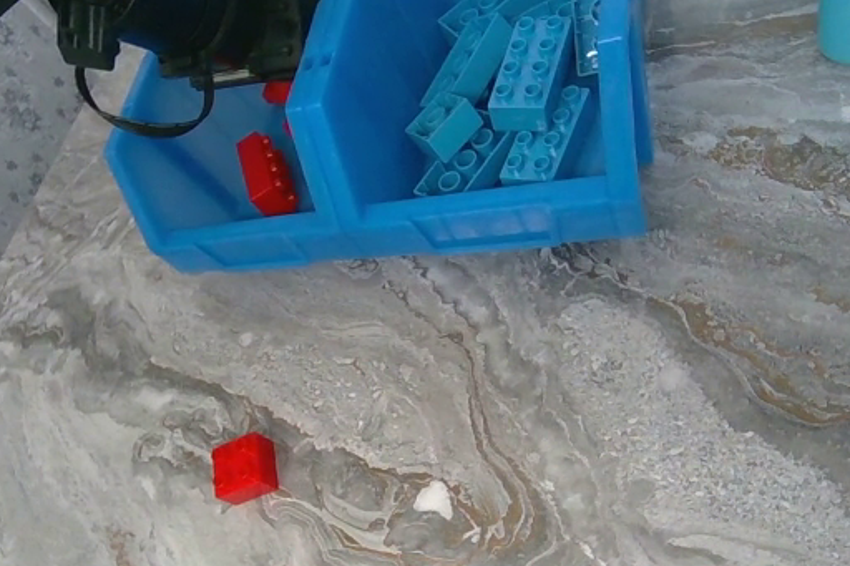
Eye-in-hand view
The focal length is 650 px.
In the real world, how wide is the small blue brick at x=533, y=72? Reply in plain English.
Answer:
It measures about 1.4 in.
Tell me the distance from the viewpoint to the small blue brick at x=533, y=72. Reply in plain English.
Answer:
The depth is 13.7 in.
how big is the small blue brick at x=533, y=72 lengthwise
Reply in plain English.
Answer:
I make the small blue brick at x=533, y=72 about 2.7 in.
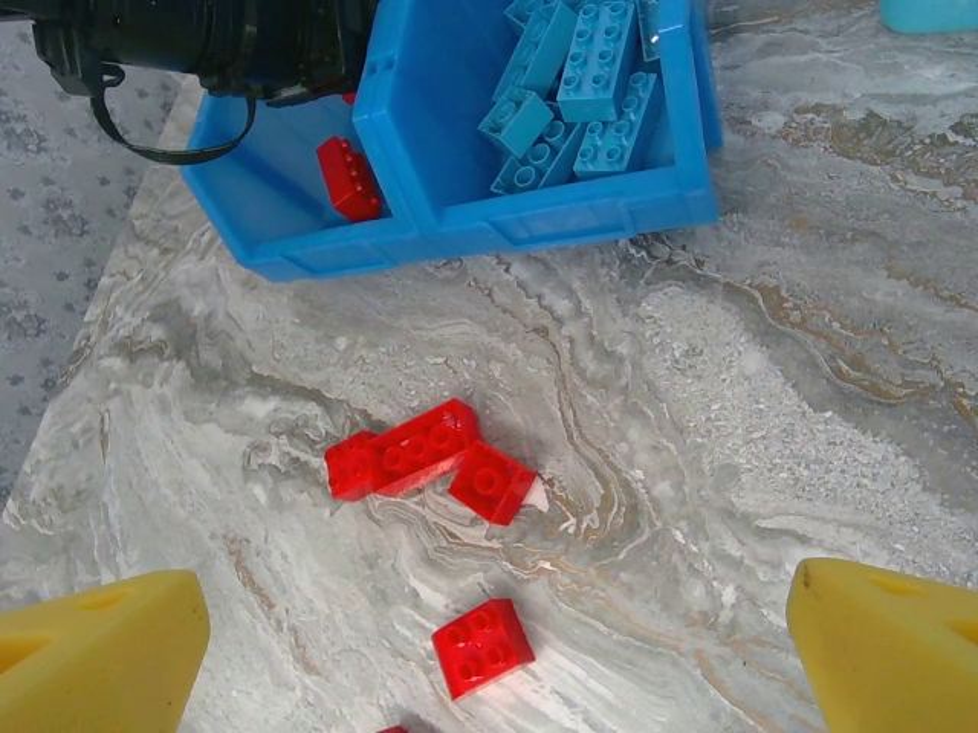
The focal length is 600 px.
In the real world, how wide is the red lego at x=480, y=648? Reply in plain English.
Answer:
It measures about 1.7 in.
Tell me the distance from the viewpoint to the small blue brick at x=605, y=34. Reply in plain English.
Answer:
The depth is 12.8 in.
